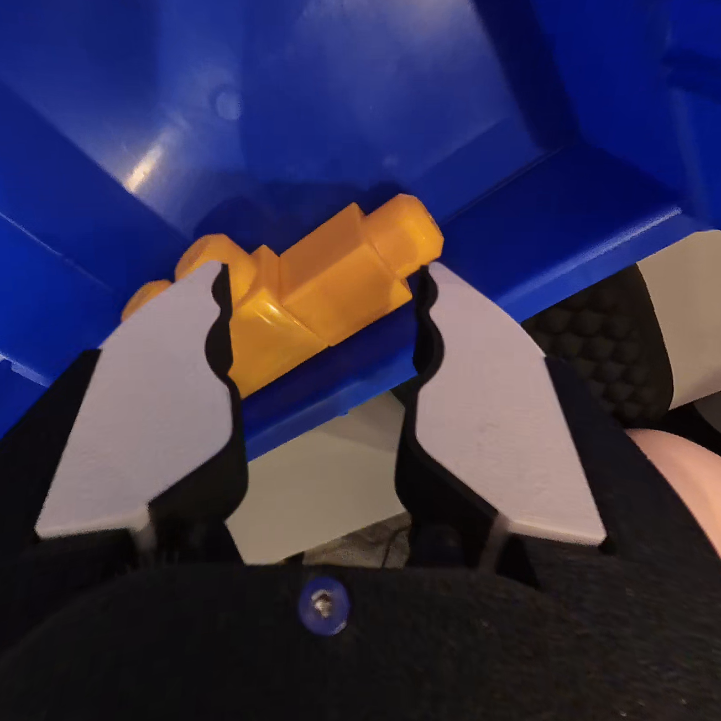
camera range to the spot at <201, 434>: 7.4 centimeters
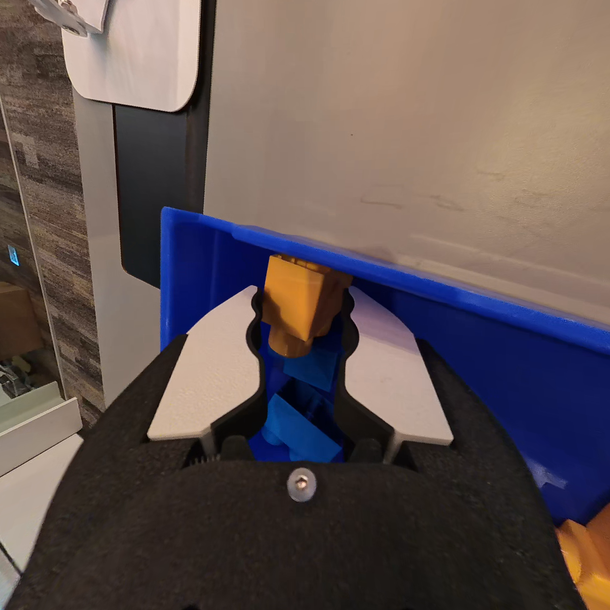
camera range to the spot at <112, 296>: 32.2 centimeters
